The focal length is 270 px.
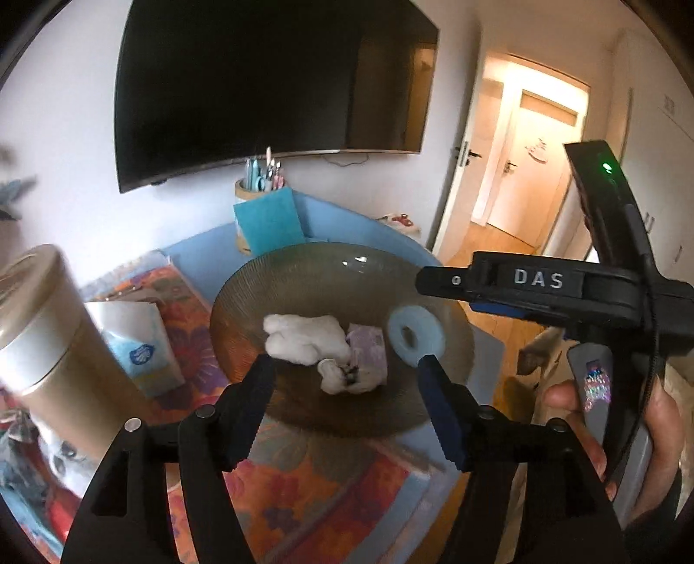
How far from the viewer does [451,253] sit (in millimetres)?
2265

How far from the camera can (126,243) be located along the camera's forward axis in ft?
1.181

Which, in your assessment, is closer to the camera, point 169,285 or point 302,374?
point 302,374

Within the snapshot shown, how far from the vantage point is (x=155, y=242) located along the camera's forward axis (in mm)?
415

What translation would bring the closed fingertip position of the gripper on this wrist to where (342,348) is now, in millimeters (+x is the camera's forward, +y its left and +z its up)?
(154, 1, -28)

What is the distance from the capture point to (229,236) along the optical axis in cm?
49.6

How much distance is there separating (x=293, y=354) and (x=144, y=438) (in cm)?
21.2

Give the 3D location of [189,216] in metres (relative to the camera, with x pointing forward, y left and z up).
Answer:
(0.453, 0.307, 0.146)

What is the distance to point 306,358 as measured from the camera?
0.865 feet

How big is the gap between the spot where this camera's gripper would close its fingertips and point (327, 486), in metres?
0.140

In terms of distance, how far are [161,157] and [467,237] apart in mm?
3114

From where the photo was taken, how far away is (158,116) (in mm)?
236

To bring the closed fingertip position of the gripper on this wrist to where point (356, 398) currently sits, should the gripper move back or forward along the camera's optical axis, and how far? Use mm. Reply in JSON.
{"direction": "forward", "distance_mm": 120}

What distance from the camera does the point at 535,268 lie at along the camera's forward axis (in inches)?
3.86

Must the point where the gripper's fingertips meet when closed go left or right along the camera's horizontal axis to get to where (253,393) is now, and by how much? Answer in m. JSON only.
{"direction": "left", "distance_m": 0.031}

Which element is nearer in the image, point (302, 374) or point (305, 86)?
point (302, 374)

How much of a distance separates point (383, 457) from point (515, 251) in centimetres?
341.9

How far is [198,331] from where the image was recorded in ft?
0.953

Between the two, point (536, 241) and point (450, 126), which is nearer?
point (450, 126)

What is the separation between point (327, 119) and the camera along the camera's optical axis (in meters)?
0.486

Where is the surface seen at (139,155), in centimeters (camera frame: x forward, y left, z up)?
(24.7, 27.7, 18.2)

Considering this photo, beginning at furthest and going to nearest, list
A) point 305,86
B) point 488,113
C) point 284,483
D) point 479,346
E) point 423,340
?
1. point 488,113
2. point 305,86
3. point 479,346
4. point 423,340
5. point 284,483

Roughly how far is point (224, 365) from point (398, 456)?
178 mm

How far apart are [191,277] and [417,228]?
1035mm

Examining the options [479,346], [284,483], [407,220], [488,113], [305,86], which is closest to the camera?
[284,483]

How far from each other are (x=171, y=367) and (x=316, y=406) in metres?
0.146

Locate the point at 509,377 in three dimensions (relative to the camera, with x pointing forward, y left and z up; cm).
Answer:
(127.3, -96.4, -50.7)
